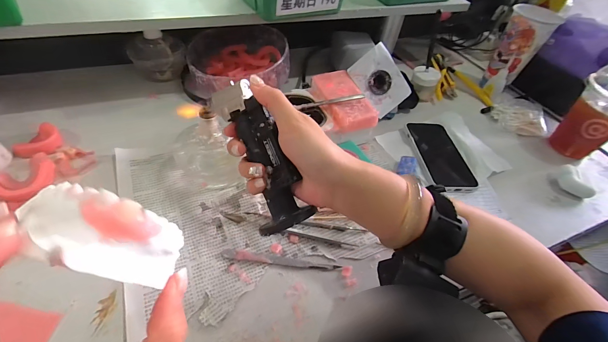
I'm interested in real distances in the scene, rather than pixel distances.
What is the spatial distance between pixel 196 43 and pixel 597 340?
662 mm

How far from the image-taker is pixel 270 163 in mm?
281

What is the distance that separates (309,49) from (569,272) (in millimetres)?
567

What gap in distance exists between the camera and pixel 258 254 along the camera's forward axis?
1.110 feet

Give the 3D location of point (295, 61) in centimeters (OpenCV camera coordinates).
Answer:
(-2.0, -24.3, 65.2)

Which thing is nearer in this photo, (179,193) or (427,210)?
(427,210)

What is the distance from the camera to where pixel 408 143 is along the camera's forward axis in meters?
0.495

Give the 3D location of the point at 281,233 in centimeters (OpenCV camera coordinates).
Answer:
(-2.7, 7.7, 35.9)

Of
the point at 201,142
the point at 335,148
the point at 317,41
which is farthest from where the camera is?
the point at 317,41

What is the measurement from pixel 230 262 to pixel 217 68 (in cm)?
37.4

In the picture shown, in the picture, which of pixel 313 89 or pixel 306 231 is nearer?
pixel 306 231

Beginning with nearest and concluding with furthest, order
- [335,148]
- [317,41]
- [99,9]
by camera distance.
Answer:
[335,148] < [99,9] < [317,41]

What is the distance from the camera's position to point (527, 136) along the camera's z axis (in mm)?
561

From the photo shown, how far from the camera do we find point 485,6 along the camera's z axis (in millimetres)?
811

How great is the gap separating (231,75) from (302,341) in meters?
0.442

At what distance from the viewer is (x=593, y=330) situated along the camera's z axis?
0.232 meters

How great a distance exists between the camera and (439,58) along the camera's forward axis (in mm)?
695

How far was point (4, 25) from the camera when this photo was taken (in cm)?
34.8

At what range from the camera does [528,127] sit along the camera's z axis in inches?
22.53

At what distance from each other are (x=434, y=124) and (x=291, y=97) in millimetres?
262

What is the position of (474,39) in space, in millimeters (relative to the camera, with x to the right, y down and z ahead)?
(480, -372, 829)

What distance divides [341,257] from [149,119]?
0.362 m

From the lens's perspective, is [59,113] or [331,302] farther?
[59,113]
